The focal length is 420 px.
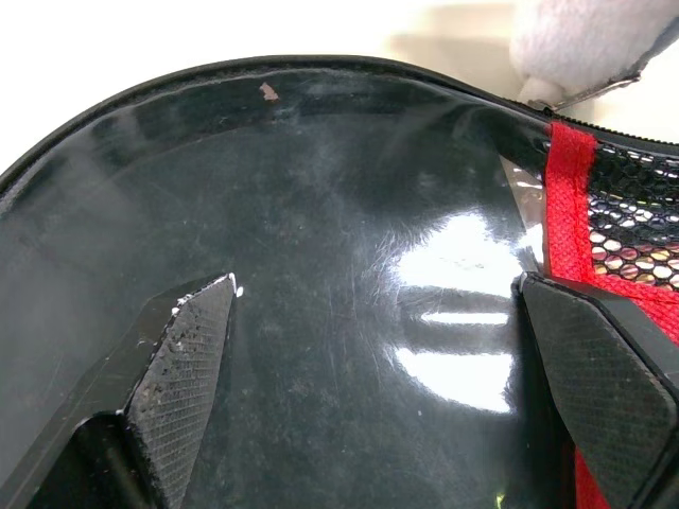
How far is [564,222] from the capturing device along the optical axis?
0.107 m

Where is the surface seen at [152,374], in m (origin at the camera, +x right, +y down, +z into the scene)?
(-0.029, 0.018, 0.064)

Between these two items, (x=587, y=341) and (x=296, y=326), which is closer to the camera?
(x=587, y=341)

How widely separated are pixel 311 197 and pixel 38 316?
2.94 inches

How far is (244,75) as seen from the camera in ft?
0.386

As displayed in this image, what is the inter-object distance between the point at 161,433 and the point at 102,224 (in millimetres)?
69

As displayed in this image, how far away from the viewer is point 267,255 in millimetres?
110

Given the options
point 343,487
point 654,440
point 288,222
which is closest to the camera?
point 654,440

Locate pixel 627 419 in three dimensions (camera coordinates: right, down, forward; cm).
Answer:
(4.5, 2.5, 6.4)

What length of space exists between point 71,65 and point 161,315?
0.422 feet

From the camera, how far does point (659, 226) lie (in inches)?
4.03

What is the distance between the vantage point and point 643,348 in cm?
6.3

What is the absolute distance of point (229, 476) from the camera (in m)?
0.092

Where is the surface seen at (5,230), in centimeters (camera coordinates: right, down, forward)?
(-8.4, -0.7, 10.4)

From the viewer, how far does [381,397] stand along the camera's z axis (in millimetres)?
95

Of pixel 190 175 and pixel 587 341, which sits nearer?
pixel 587 341

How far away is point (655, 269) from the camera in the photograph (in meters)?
0.099

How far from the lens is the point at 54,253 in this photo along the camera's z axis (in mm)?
107

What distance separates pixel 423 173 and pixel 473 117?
2.2 centimetres

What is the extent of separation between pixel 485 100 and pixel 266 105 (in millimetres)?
63

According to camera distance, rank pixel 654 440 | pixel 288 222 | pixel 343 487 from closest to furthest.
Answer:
1. pixel 654 440
2. pixel 343 487
3. pixel 288 222

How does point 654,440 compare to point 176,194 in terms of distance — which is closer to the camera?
point 654,440

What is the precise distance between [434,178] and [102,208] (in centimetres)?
9.1
